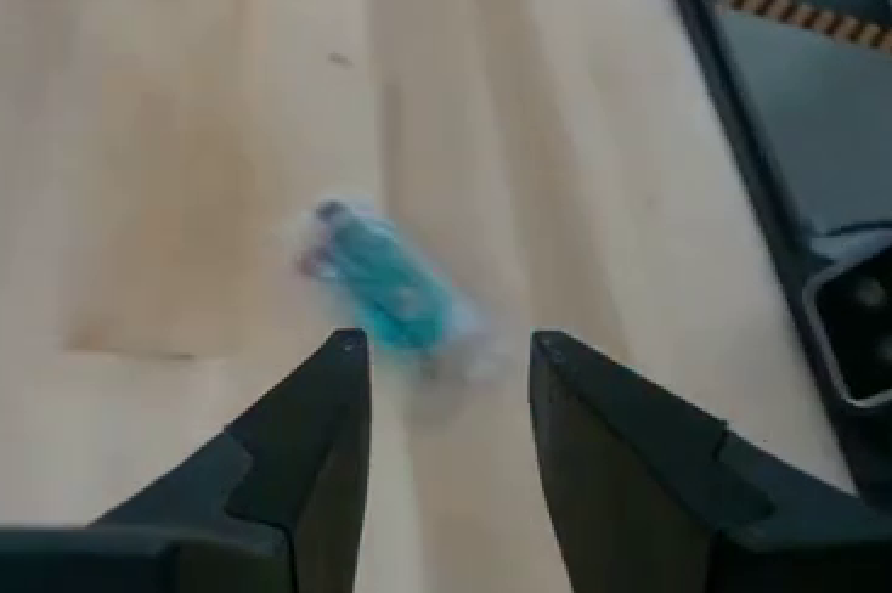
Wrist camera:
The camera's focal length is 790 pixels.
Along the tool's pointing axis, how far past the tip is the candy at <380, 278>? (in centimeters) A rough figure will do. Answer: 11 cm
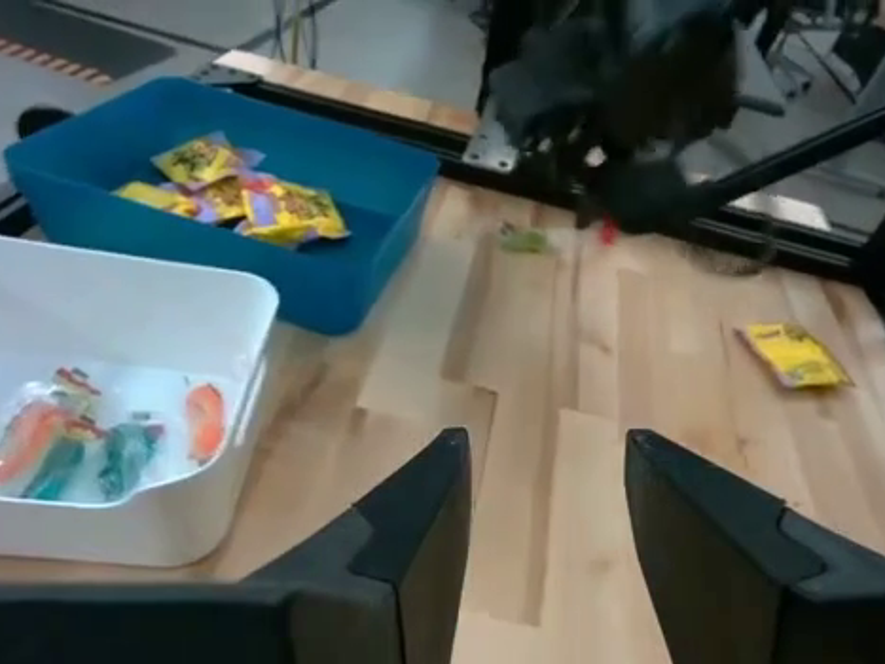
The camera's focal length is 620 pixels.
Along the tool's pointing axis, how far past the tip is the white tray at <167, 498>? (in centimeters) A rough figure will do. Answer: 11 cm
